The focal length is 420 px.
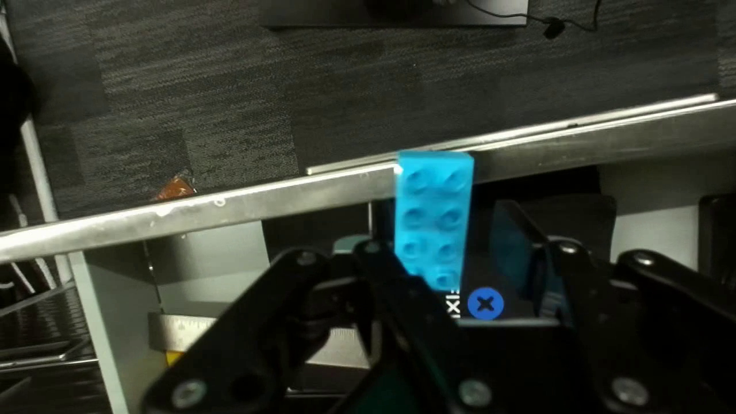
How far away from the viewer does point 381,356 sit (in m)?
0.094

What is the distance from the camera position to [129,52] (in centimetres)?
124.7

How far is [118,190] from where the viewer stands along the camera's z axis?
4.305 ft

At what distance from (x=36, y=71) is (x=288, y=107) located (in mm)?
806

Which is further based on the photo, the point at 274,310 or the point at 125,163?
the point at 125,163

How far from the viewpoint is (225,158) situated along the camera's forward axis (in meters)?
1.256

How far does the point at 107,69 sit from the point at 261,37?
0.491 metres

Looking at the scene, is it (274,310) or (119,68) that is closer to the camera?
(274,310)

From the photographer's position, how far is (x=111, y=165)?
1304 millimetres

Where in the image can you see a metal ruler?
[190, 331]

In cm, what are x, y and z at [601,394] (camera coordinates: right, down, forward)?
(3.8, 3.0, 6.9)

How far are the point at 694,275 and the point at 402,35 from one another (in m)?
1.136

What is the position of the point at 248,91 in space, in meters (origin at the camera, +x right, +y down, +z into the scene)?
(-0.350, -0.338, 1.217)

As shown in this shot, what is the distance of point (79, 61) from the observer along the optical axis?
127.4 cm

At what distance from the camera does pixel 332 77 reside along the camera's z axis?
1182 mm

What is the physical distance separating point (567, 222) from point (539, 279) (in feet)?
0.513

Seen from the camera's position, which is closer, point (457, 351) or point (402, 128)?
point (457, 351)

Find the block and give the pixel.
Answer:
(432, 212)

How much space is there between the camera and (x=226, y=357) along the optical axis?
83 mm
